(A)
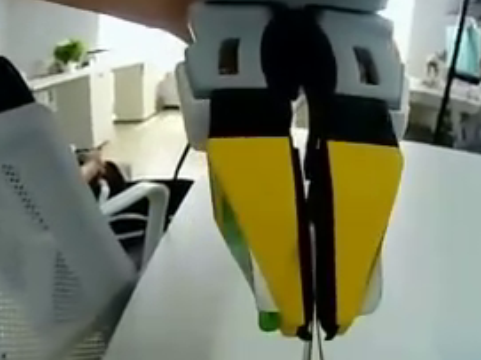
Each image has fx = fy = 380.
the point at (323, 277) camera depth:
0.082 m
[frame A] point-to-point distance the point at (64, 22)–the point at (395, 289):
4.542 m
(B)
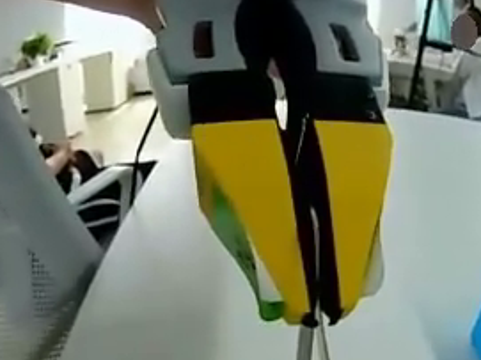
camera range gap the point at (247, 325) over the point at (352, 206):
0.118 m
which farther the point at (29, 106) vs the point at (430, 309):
The point at (29, 106)
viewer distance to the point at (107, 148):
2.776 m
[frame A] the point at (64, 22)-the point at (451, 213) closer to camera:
The point at (451, 213)
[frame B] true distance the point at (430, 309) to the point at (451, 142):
0.416 m
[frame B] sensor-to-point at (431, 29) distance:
1.633 m
